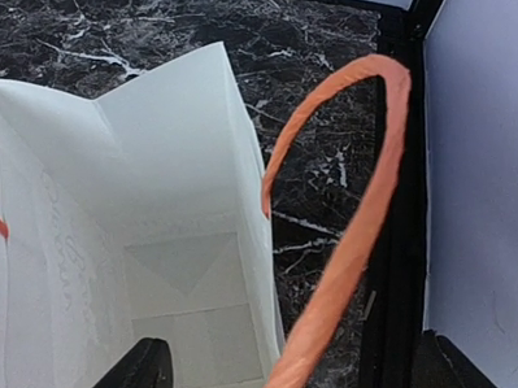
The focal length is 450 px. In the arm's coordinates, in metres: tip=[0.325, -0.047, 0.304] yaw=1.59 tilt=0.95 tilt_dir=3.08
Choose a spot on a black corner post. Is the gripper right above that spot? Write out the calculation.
Black corner post: at (401, 252)
Where the gripper would land: (257, 359)
Offset right in the image ≈ 0.141 m
Offset up in the image ≈ 0.101 m
Image right, in the arm's axes = (cos(yaw), sin(yaw)) = (cos(1.59), sin(1.59)) = (-0.019, 1.000)
Image up, in the arm's axes = (-sin(yaw), cos(yaw)) = (-1.000, -0.019)
Move = offset right × image right + offset up × image up = 0.141 × (-0.019, 1.000) + 0.101 × (-1.000, -0.019) = (-0.104, 0.139) m
Target = tip + move = (0.325, -0.047) + (-0.104, 0.139) = (0.221, 0.092) m
Length of the move = √((-0.104)² + 0.139²) = 0.174 m
Lined up (within 0.02 m)? 0.174 ≥ 0.02, so no
